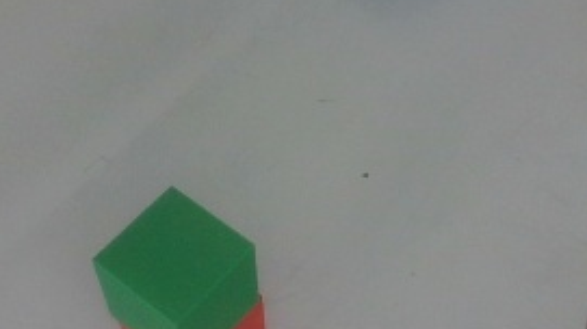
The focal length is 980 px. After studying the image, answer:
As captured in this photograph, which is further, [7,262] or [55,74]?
[55,74]

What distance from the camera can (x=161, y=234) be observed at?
42.4 centimetres

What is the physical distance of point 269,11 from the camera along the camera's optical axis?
26.06 inches

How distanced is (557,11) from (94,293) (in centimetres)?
34.4

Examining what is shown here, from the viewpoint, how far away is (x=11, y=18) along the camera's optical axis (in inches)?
26.58

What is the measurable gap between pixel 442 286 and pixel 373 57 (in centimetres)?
17.1

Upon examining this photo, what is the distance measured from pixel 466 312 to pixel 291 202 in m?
0.119

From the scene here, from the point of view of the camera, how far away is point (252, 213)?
0.566 meters

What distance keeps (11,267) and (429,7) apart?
1.033 feet

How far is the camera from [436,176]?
1.872 feet

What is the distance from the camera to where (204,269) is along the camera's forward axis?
41.7 cm

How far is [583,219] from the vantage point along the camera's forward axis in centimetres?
54.7

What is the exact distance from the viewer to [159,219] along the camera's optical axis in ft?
1.402

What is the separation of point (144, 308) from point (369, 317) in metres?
0.149

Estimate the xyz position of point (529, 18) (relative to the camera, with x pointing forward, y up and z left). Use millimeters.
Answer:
(639, 95, -153)

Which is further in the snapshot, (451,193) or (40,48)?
(40,48)

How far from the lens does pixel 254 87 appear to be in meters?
0.623

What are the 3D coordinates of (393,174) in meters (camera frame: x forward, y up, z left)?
(0.574, -0.006, -0.058)

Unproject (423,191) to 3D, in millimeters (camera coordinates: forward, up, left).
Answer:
(565, -16, -75)

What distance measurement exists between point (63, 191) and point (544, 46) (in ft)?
1.026
